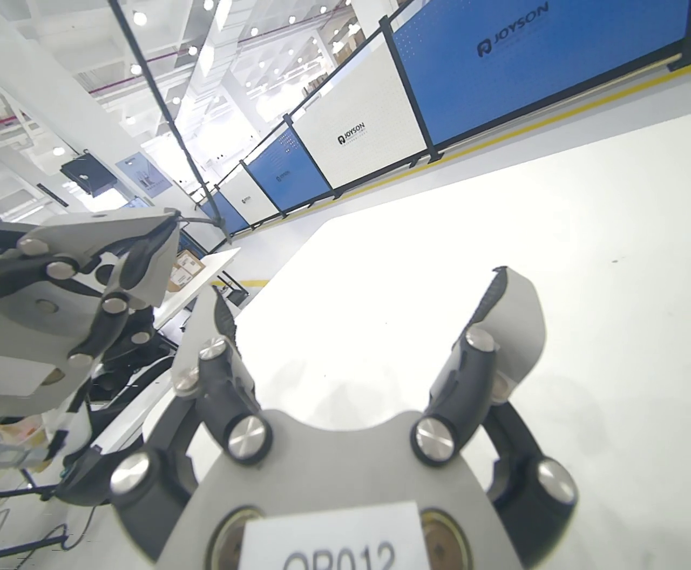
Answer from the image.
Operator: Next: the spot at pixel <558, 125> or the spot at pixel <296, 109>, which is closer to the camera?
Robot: the spot at pixel <558, 125>
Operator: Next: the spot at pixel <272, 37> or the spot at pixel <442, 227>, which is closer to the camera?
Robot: the spot at pixel <442, 227>
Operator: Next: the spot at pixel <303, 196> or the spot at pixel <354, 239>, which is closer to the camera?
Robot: the spot at pixel <354, 239>
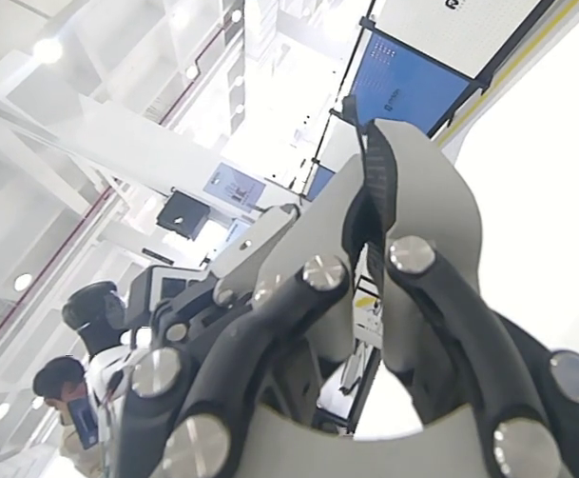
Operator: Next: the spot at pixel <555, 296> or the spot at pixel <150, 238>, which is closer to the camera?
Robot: the spot at pixel <555, 296>
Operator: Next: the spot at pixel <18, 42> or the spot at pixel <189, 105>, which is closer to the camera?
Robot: the spot at pixel <18, 42>
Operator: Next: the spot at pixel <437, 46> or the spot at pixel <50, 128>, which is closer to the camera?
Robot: the spot at pixel <437, 46>
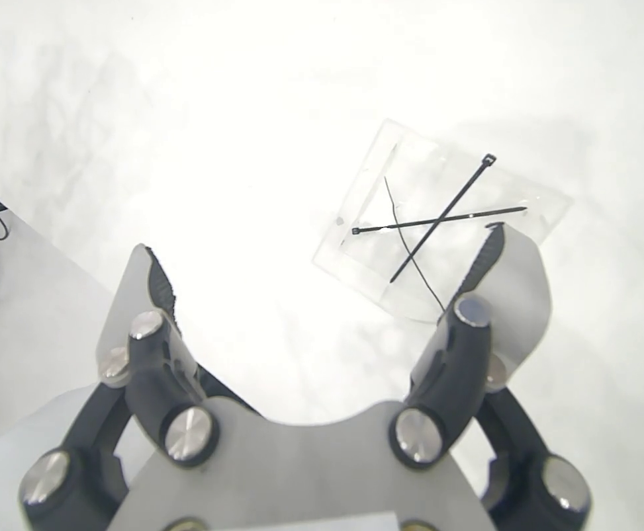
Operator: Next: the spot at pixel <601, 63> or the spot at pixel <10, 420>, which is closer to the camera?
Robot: the spot at pixel <601, 63>
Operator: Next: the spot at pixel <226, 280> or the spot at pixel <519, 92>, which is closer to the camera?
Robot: the spot at pixel <519, 92>
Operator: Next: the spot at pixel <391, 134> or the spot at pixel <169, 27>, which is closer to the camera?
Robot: the spot at pixel <391, 134>
